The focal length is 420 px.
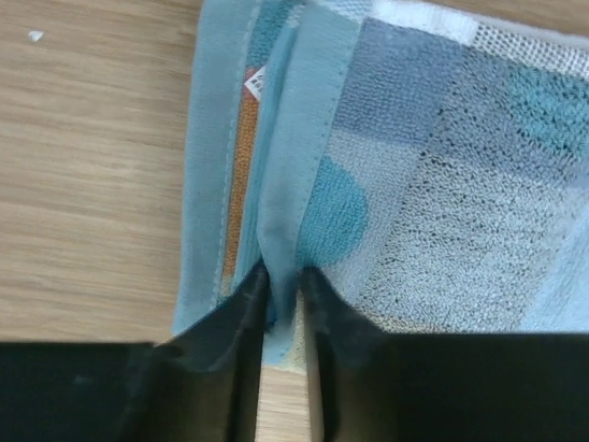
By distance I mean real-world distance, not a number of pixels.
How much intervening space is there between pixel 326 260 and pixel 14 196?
111 millimetres

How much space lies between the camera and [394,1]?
4.77 inches

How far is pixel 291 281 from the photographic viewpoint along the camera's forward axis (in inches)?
5.75

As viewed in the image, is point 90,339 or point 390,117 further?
point 90,339

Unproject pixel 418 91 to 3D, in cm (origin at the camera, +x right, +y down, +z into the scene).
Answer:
(3.8, -4.0, 12.9)

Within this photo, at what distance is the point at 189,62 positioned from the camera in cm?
13.1

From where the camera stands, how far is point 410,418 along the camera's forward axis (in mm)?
33

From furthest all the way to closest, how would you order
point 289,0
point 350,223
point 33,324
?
1. point 33,324
2. point 350,223
3. point 289,0

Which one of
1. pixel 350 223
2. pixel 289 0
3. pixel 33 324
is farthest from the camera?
pixel 33 324

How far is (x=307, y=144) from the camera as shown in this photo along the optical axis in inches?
5.31

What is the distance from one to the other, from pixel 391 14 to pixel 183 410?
119 mm

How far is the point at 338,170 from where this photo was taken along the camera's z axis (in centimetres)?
13.8

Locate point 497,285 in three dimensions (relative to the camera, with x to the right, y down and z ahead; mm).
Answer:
(75, 24, 154)

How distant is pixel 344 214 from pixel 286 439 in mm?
113

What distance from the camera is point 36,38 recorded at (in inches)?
5.03

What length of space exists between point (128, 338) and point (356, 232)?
10.0 cm

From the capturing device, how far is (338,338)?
0.08 metres

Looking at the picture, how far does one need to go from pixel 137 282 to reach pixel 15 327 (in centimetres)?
5.5

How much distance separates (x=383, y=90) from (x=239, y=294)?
0.07m

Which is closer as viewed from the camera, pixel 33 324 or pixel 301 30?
pixel 301 30

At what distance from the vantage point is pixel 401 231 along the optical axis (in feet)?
0.48

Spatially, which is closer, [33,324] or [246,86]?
[246,86]

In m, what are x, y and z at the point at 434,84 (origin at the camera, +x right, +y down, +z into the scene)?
(0.043, -0.042, 0.128)
